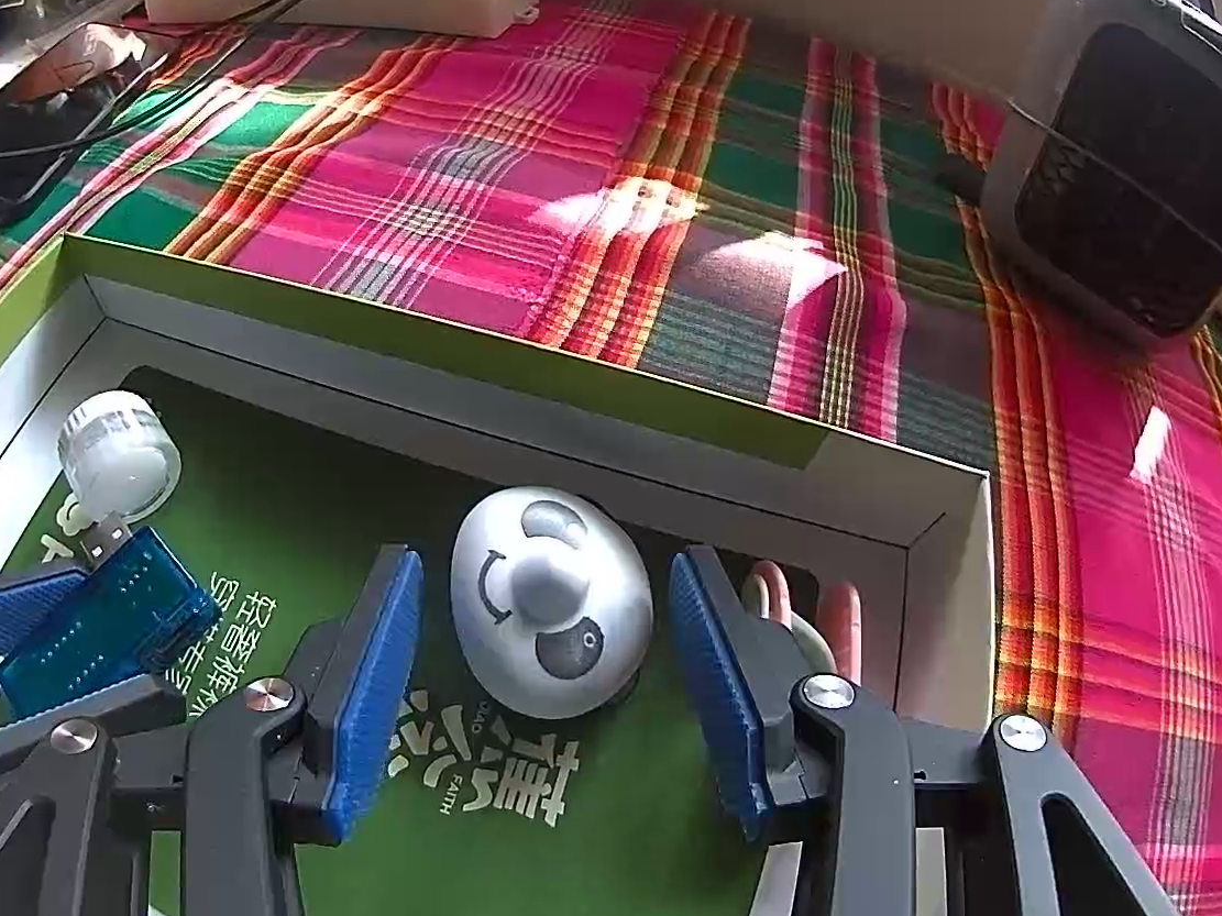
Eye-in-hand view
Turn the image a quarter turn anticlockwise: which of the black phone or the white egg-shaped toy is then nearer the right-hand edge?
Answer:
The white egg-shaped toy.
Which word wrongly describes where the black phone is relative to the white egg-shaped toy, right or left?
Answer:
Right.
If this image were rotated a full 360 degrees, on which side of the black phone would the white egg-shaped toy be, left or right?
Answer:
Right.
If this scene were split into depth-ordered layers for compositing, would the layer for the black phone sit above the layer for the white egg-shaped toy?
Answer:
No.
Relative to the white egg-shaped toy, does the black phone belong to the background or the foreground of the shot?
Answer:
The background.
